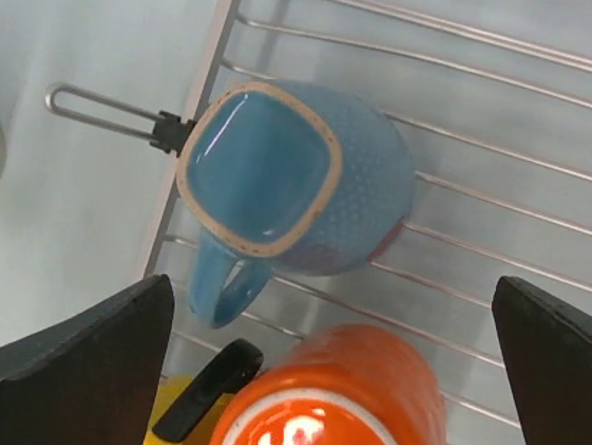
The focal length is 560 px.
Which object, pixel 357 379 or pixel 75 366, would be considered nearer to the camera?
pixel 75 366

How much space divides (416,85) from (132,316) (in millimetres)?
232

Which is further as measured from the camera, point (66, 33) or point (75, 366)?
point (66, 33)

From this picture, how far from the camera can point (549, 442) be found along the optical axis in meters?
0.109

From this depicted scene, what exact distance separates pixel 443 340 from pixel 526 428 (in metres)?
0.178

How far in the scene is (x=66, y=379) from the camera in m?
0.095

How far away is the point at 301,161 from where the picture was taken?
0.175m

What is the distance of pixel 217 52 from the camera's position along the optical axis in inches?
10.74

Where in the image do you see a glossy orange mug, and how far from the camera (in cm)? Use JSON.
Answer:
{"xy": [323, 442], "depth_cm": 19.5}

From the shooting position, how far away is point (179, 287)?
34.8cm

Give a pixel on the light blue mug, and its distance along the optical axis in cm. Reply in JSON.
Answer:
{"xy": [301, 177], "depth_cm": 17.5}

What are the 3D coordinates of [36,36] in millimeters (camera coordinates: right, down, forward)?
(-171, -122, 380)

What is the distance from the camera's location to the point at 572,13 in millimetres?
285

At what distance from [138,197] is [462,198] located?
0.645 feet

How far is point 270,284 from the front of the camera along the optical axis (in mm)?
331

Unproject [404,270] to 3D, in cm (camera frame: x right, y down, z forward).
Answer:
(6.1, 2.7, 30.8)

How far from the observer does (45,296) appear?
0.375 meters

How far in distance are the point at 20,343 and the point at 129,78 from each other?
0.287m

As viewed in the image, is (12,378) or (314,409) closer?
(12,378)
